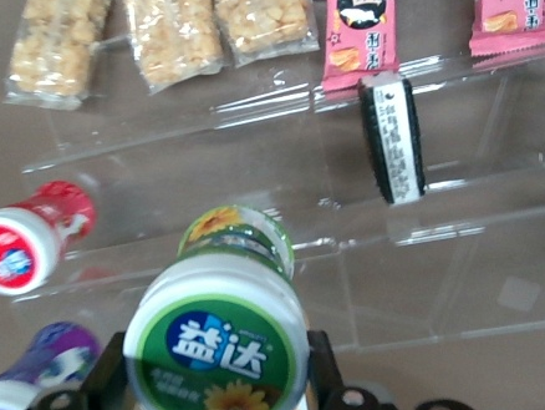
Locate the green gum with one point.
Answer: (217, 349)
